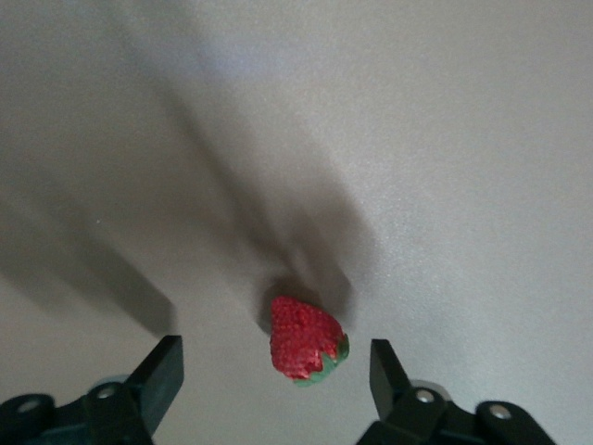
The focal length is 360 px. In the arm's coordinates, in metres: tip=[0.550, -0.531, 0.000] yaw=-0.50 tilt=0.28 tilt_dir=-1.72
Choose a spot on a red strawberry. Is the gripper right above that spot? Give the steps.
Red strawberry: pixel (309, 345)
Where the gripper would land: (276, 356)
Offset right in the picture ~ 0.013 m
Offset up in the picture ~ 0.024 m
Picture right, in the arm's axes = (cos(yaw), sin(yaw)) = (cos(-0.50), sin(-0.50)) = (0.878, -0.479)
Picture up, in the arm's axes = (-sin(yaw), cos(yaw)) = (0.479, 0.878)
Move = offset right * picture right + offset up * picture up = 0.013 * (0.878, -0.479) + 0.024 * (0.479, 0.878) = (0.023, 0.015) m
Goal = tip + move = (0.550, -0.531) + (0.023, 0.015) = (0.573, -0.516) m
Length of the move = sqrt(0.023**2 + 0.015**2) = 0.027 m
Lined up (within 0.02 m)? 0.027 >= 0.02, so no
